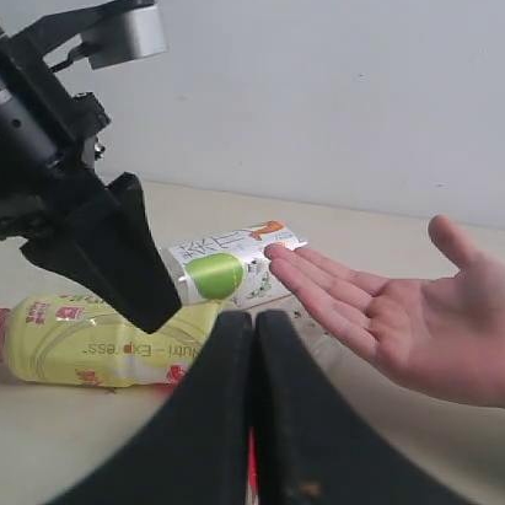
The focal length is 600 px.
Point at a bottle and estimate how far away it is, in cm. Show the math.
Position in the image: (223, 266)
Endpoints: (229, 232), (248, 307)
Apparent span = sqrt((248 - 229)^2 + (307 - 232)^2) = 77 px
Physical span ≈ 6.8 cm
Depth = focal length * physical span / apparent span = 600 * 6.8 / 77 = 53.0 cm
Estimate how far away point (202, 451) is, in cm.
7.1
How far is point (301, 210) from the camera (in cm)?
74.5
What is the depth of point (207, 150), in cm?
80.9
